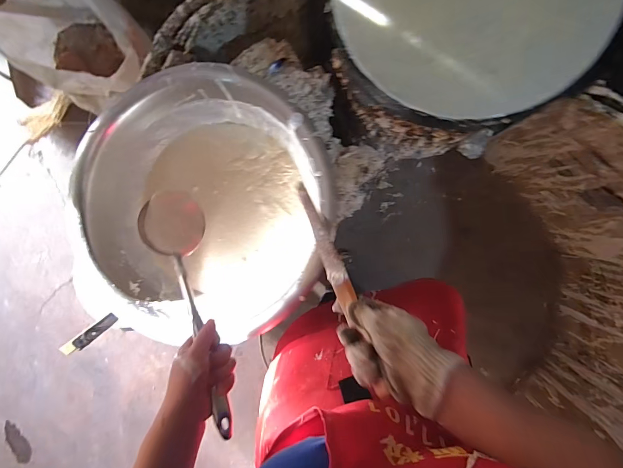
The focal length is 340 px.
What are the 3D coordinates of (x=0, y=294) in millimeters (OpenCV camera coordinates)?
(-1456, 282, 1587)

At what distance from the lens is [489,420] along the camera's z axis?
31.2 centimetres

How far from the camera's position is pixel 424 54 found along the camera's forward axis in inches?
18.71

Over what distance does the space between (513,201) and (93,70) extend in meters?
1.483

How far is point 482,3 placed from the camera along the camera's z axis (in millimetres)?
458

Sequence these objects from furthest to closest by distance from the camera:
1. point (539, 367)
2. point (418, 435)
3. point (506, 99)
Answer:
point (539, 367) > point (506, 99) > point (418, 435)

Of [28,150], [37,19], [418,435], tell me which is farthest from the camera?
[28,150]

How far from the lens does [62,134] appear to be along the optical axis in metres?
1.445

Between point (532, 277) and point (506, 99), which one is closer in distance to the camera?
point (506, 99)

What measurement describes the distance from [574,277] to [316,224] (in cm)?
111.6

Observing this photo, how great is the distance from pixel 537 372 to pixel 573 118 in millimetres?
1032

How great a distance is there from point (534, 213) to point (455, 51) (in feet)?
3.334

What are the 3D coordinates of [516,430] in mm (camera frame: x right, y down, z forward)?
(180, 172, 298)

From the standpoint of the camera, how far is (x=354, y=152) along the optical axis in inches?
28.45

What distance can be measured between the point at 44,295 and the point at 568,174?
2.089 m

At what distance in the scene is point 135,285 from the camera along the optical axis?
70.7cm

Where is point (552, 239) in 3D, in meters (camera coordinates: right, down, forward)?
(0.888, 0.020, 1.250)

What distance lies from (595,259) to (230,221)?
1124 mm

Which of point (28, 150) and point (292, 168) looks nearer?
point (292, 168)

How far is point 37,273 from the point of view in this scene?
1.552 meters

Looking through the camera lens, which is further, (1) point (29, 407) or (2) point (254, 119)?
(1) point (29, 407)

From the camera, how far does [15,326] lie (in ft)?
5.024

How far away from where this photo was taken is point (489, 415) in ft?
1.028
